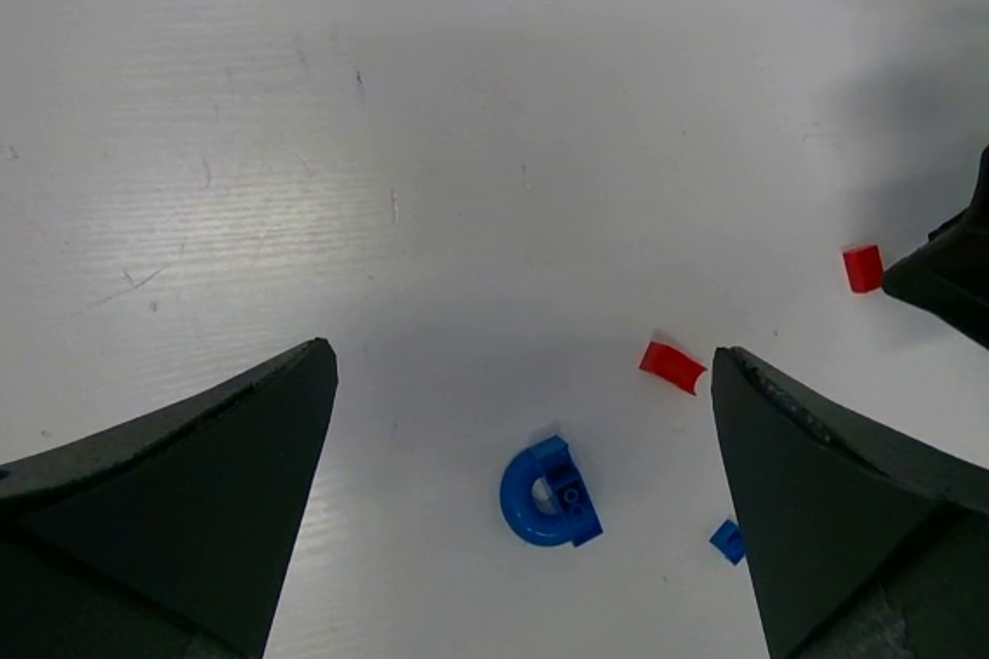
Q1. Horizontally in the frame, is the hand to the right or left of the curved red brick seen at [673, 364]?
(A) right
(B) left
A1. (B)

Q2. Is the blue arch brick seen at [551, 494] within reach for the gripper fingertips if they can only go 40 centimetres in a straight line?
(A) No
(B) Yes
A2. (B)

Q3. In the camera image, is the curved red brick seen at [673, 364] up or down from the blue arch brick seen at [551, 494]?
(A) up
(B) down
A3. (A)

